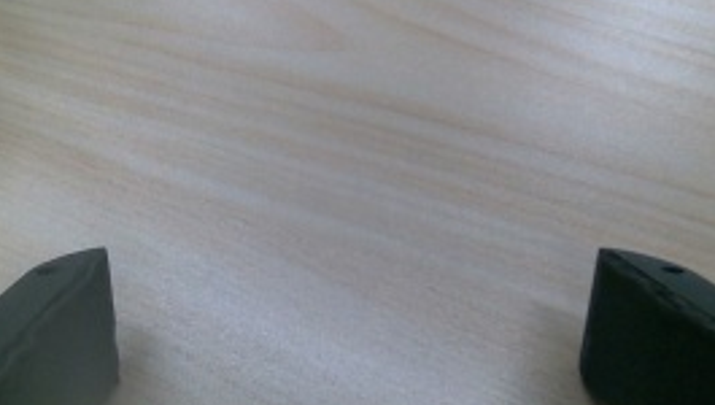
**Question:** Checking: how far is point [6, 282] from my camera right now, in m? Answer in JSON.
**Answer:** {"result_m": 0.116}

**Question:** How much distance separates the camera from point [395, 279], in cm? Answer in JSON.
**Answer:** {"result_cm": 12.2}

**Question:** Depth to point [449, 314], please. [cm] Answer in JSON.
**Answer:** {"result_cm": 11.9}

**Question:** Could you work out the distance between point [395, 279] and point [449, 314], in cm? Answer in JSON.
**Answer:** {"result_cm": 1.3}

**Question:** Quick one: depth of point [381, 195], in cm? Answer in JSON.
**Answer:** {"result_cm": 13.3}

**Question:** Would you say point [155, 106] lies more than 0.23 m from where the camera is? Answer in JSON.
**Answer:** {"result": false}

